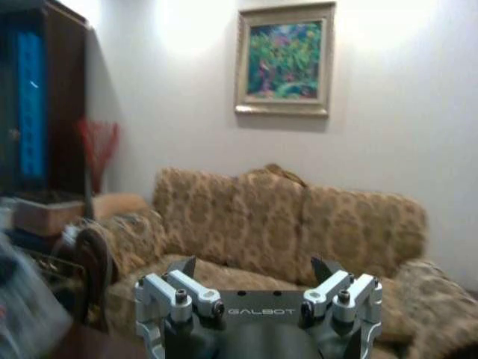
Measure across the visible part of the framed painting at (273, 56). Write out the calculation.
Physical span: about 77.1 cm
Edges: (237, 55), (332, 60)
Apparent span = sqrt((332 - 237)^2 + (60 - 55)^2) = 95 px
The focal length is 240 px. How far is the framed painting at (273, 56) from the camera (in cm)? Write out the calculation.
Distance = focal length * physical span / apparent span = 240 * 77.1 / 95 = 194.8 cm
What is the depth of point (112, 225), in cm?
163.9
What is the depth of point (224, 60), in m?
2.155
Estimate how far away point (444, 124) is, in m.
1.663
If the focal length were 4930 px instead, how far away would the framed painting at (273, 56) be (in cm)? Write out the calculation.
Distance = focal length * physical span / apparent span = 4930 * 77.1 / 95 = 4001.1 cm
